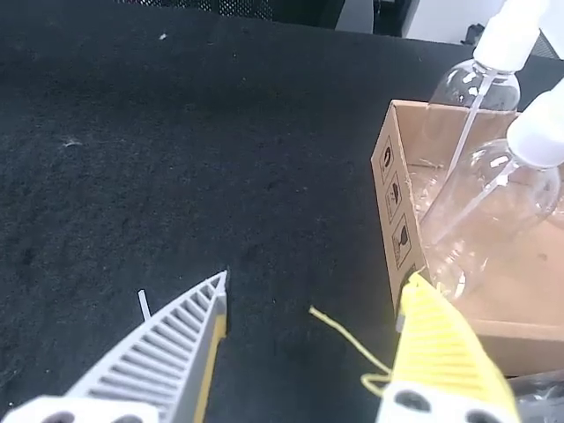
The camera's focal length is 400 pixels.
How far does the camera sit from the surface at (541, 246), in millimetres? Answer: 255mm
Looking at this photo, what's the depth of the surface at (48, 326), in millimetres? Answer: 201mm
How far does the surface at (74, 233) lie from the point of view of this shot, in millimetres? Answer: 234mm
